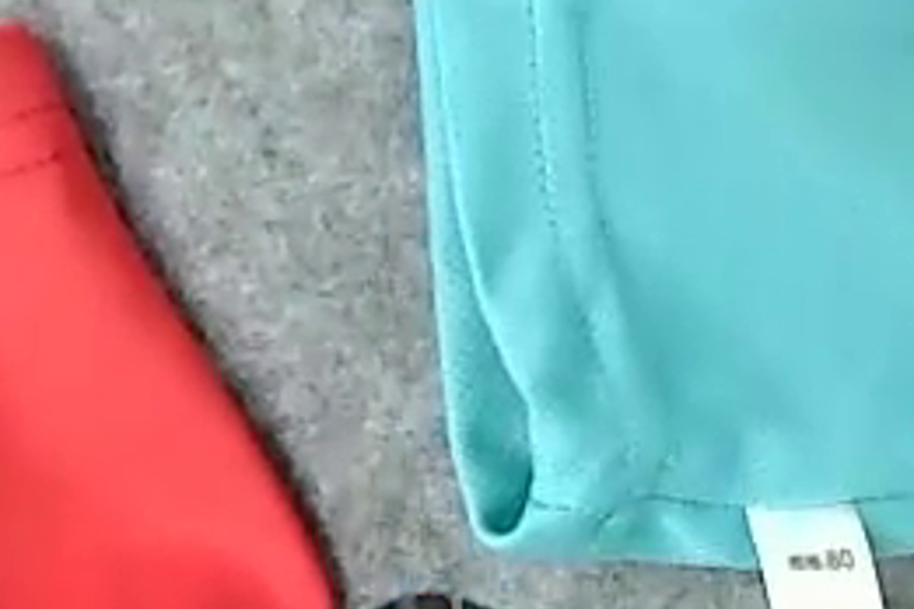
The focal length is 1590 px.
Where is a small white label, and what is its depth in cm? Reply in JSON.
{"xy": [828, 565], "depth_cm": 21.4}
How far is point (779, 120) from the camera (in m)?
0.21
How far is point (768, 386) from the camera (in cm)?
21.2
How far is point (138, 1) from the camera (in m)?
0.21
